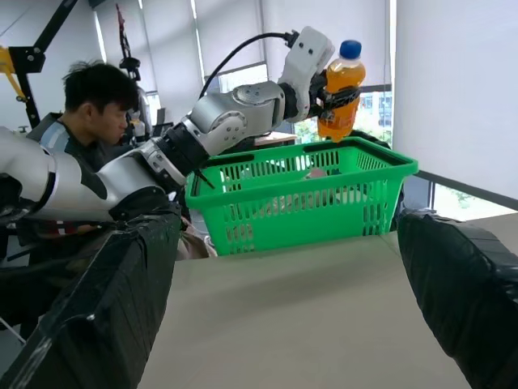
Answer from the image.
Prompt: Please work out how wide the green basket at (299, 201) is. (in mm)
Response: 351 mm or so.

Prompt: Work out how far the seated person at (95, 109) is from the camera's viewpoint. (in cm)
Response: Roughly 92.0 cm from the viewpoint.

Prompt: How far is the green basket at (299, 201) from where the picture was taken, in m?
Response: Depth: 0.528 m.

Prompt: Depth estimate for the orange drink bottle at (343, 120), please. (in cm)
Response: 51.3 cm.

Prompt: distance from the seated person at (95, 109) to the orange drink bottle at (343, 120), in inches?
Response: The distance is about 29.1 in.

